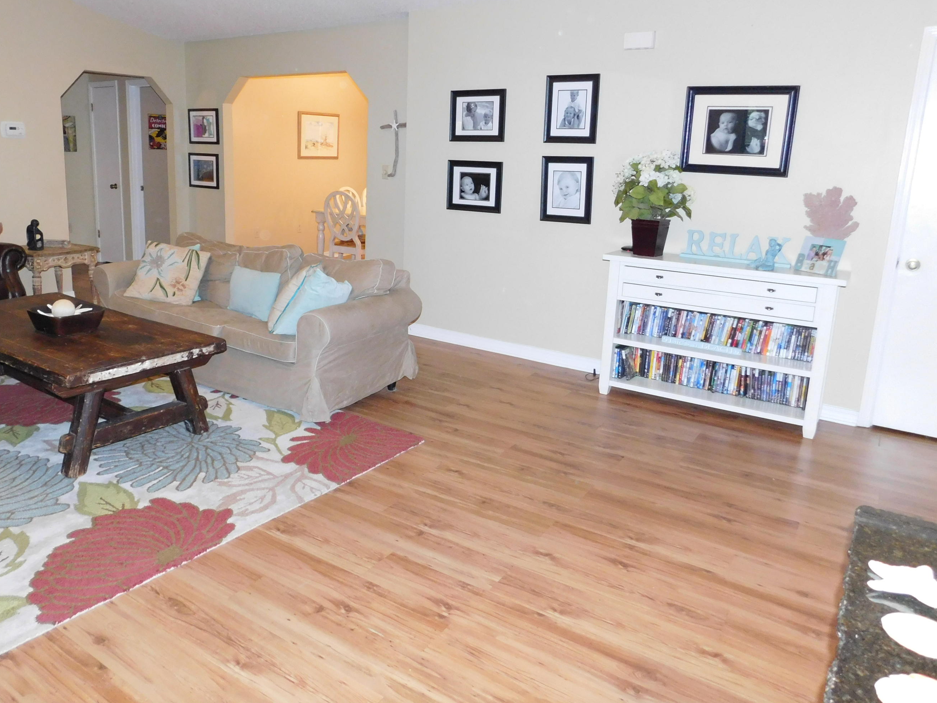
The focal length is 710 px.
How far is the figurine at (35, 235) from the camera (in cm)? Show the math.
Edge pixels: (34, 219), (35, 250)
True span ≈ 26.2 cm
Span in the image = sqrt((35 - 34)^2 + (250 - 219)^2) = 31 px
Distance = focal length * true span / span in the image = 710 * 26.2 / 31 = 600.1 cm
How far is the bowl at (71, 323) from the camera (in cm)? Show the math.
Edge pixels: (29, 317), (104, 311)
True span ≈ 39.5 cm
Span in the image = sqrt((104 - 29)^2 + (317 - 311)^2) = 75 px
Distance = focal length * true span / span in the image = 710 * 39.5 / 75 = 373.9 cm
